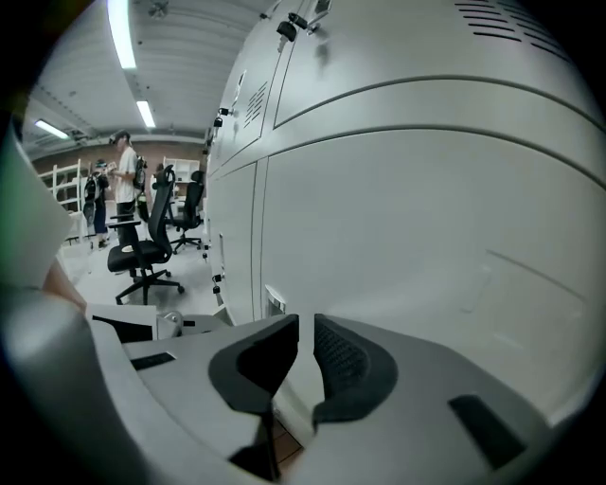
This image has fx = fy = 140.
Q: Depth of pixel 304,268 from the viewer (centimetres)?
A: 11.7 cm.
Q: Between pixel 340,296 and pixel 378,253, which is further from where the shot was taken?
A: Pixel 340,296.
Q: From this vantage point, how far off is pixel 345,297 (centimetres)?
A: 8.9 cm.
Q: Find the depth of pixel 383,182. Measure in centimetres.
A: 6.4 cm.
Q: Give the 3D distance separating pixel 352,350 and pixel 340,296. Measure in centimetres.
A: 3.5 cm.
Q: What depth would a depth sensor at the camera report for pixel 344,170 (centimetres)?
A: 8.0 cm.
Q: How far away does pixel 352,350 sit from the point where this was shot (centimetres)?
A: 6.4 cm.
Q: Distance from pixel 344,170 to pixel 383,182 (centimetres)?
A: 2.6 cm.
